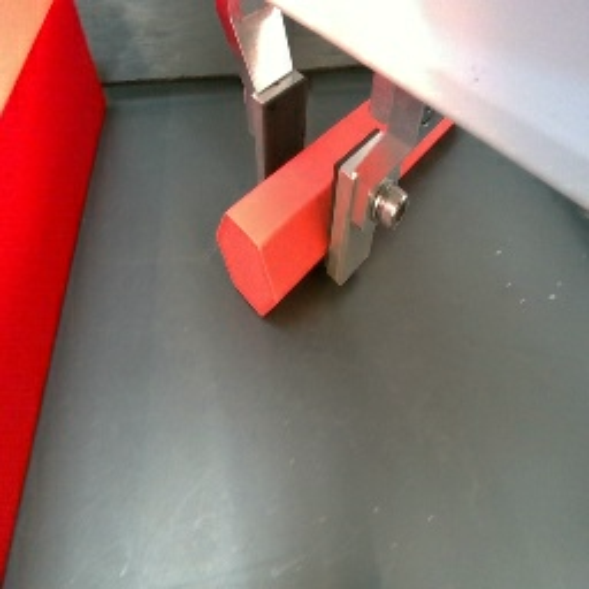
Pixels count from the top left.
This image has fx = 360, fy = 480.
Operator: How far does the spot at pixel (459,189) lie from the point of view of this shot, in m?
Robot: Around 0.176 m
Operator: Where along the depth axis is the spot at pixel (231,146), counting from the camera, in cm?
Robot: Around 18.8 cm
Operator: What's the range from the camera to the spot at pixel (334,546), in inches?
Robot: Around 4.0 in
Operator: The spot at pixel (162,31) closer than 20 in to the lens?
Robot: Yes
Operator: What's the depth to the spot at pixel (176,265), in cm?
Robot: Around 14.9 cm
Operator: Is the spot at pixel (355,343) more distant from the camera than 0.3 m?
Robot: No
